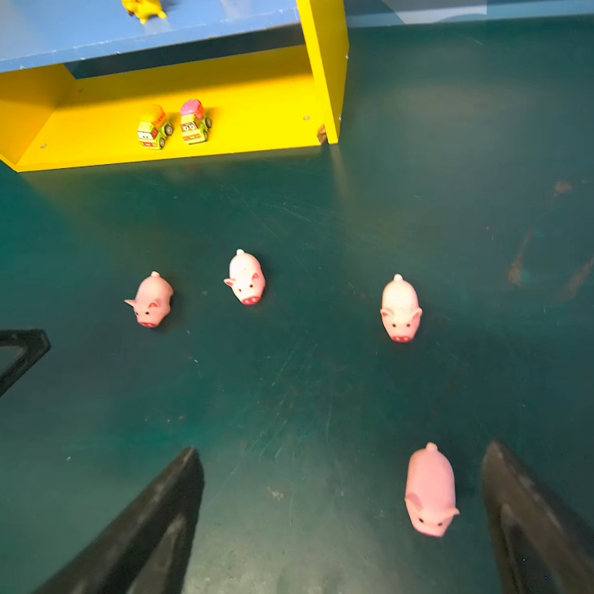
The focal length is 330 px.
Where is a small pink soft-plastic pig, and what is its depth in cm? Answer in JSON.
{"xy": [154, 293], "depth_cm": 33.2}
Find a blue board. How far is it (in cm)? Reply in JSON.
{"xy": [19, 33], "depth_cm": 40.3}
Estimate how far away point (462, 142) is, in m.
0.385
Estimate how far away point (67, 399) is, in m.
0.323
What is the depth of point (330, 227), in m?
0.362
